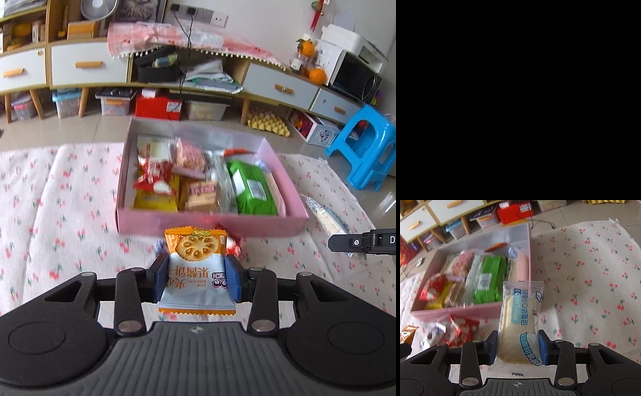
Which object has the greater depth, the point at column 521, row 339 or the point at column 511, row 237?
The point at column 511, row 237

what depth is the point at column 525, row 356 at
4.7 in

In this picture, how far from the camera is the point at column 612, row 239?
10.9 in

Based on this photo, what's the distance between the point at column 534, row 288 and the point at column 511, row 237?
9.4 in

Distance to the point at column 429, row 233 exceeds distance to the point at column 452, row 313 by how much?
33.3 in

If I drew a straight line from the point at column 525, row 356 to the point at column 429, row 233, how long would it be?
53.6 in

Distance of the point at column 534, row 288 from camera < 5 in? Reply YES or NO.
NO

